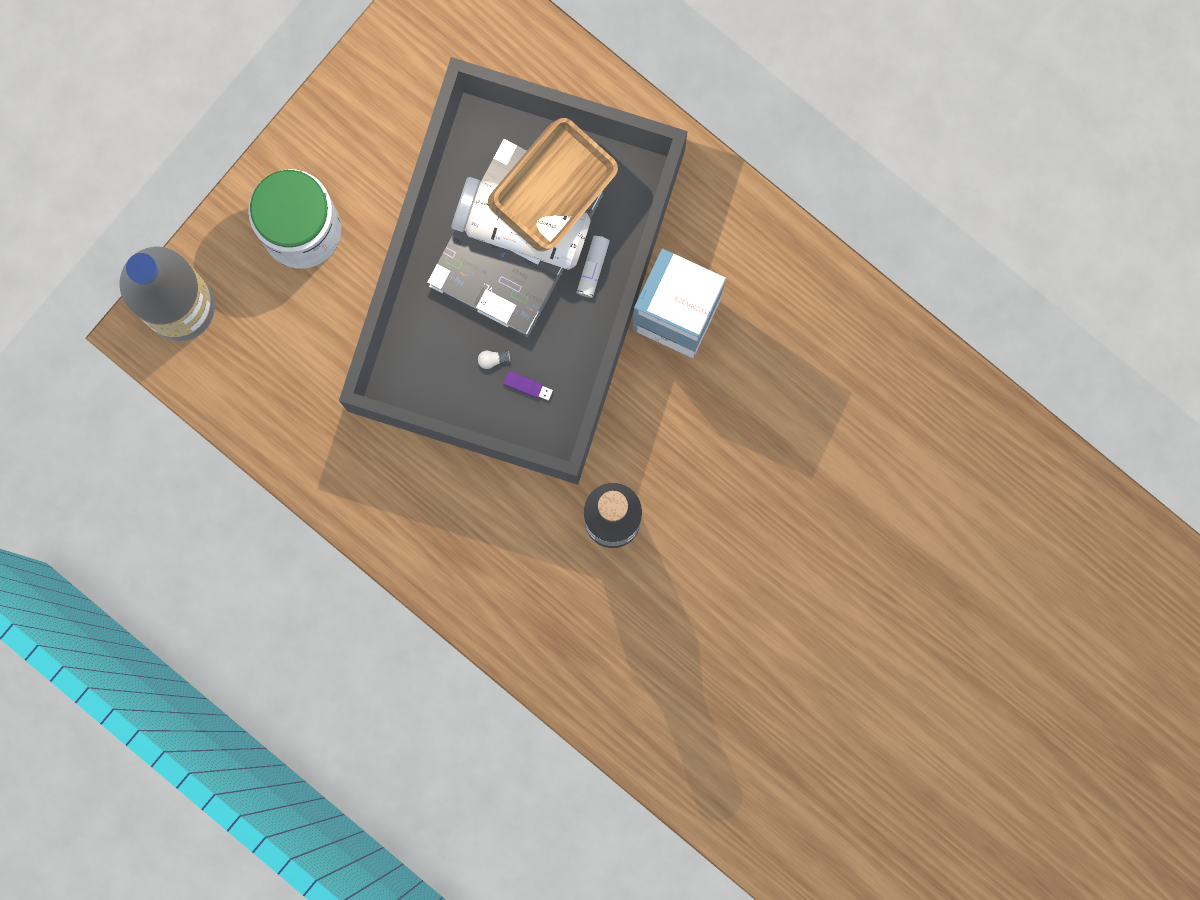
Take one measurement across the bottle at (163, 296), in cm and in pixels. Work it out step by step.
True span ~ 7.3 cm
Edges: (141, 319), (192, 268)
Span in the image = sqrt((192 - 141)**2 + (319 - 268)**2) = 72 px
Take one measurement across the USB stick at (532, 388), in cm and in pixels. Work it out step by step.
True span ~ 5.0 cm
Edges: (506, 377), (550, 395)
Span in the image = sqrt((550 - 506)**2 + (395 - 377)**2) = 48 px
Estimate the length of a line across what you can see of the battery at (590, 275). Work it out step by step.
True span ~ 6.7 cm
Edges: (584, 296), (601, 237)
Span in the image = sqrt((601 - 584)**2 + (296 - 237)**2) = 61 px
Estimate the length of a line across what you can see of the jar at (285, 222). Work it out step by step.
True span ~ 8.5 cm
Edges: (258, 237), (331, 200)
Span in the image = sqrt((331 - 258)**2 + (237 - 200)**2) = 82 px
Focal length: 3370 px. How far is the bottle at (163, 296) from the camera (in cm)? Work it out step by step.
Distance = focal length * true span / span in the image = 3370 * 7.3 / 72 = 341.7 cm
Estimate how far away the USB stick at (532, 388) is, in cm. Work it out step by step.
Distance = focal length * true span / span in the image = 3370 * 5.0 / 48 = 351.0 cm
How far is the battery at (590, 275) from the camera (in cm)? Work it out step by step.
Distance = focal length * true span / span in the image = 3370 * 6.7 / 61 = 370.1 cm
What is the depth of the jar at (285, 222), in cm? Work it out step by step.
Distance = focal length * true span / span in the image = 3370 * 8.5 / 82 = 349.3 cm
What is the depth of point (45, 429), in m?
4.47
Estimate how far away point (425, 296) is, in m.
3.63
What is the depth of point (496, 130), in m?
3.64
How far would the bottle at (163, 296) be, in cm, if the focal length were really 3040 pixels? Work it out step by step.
Distance = focal length * true span / span in the image = 3040 * 7.3 / 72 = 308.2 cm
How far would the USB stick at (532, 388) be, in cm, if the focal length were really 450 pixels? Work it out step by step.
Distance = focal length * true span / span in the image = 450 * 5.0 / 48 = 46.9 cm
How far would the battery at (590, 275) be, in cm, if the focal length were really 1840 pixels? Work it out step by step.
Distance = focal length * true span / span in the image = 1840 * 6.7 / 61 = 202.1 cm
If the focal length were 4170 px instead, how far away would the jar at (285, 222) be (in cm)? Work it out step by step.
Distance = focal length * true span / span in the image = 4170 * 8.5 / 82 = 432.3 cm
